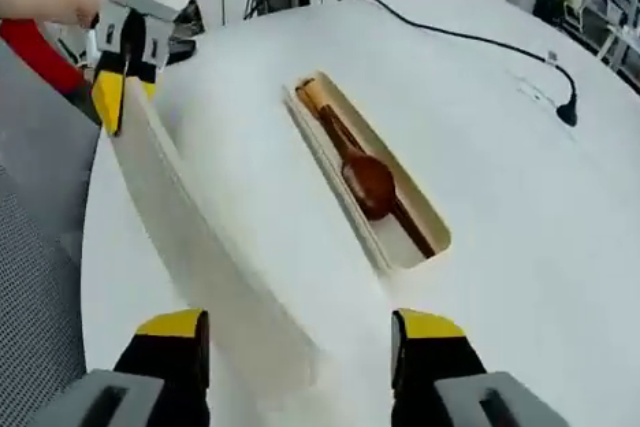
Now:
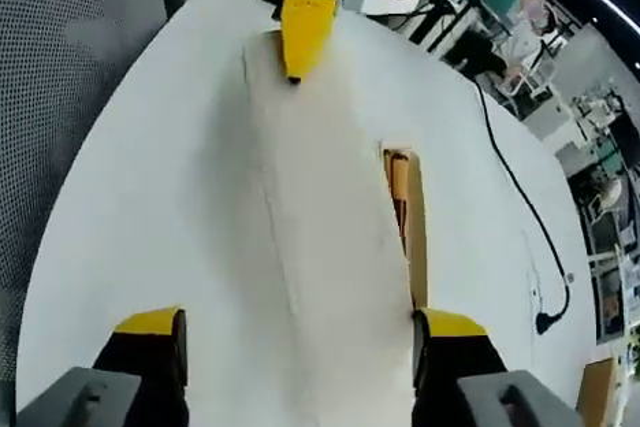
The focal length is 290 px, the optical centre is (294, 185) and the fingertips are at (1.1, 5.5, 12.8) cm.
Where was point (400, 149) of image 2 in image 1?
[306, 77]
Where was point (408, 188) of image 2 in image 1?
[327, 94]
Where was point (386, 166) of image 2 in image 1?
[299, 96]
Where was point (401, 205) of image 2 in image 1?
[326, 111]
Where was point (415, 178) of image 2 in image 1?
[329, 86]
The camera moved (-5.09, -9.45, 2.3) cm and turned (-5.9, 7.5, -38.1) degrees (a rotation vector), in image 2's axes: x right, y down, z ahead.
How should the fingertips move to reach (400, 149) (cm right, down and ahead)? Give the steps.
In image 1: (306, 77)
Lens distortion: small
Corrected for the turn = (306, 77) rotated by (5.9, -7.5, 38.1) degrees = (346, 65)
Shift in y = 65 − 149 = -84 px
Pixels from centre = 65 − 185 = -120 px
Depth = (focal length × move down − pixels from centre × move ahead) ÷ shift = (290 × (-9.45) − (-120) × 2.3) ÷ (-84) = (-2740.5 − (-276)) ÷ (-84) = -2464.5 ÷ (-84) = 29.3 cm
Right of the camera ≈ 11.3 cm
Down from the camera ≈ -3.7 cm
From the fingertips = (right, down, depth) − fingertips = (11.3, -3.7, 29.3) − (1.1, 5.5, 12.8) = (10.2, -9.2, 16.5) cm
If I closed now, would that point be between the fingertips? no
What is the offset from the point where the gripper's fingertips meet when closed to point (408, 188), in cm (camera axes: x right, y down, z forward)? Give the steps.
In image 1: (327, 94)
Lens distortion: small
Corrected for the turn = (327, 94) rotated by (5.9, -7.5, 38.1) degrees = (351, 93)
Shift in y = 93 − 188 = -95 px
Pixels from centre = 93 − 185 = -92 px
Depth = (focal length × move down − pixels from centre × move ahead) ÷ shift = (290 × (-9.45) − (-92) × 2.3) ÷ (-95) = (-2740.5 − (-211.6)) ÷ (-95) = -2528.9 ÷ (-95) = 26.6 cm
Right of the camera ≈ 11.1 cm
Down from the camera ≈ 0.3 cm
From the fingertips = (right, down, depth) − fingertips = (11.1, 0.3, 26.6) − (1.1, 5.5, 12.8) = (10.0, -5.2, 13.8) cm
If I closed now, would that point be between the fingertips? no
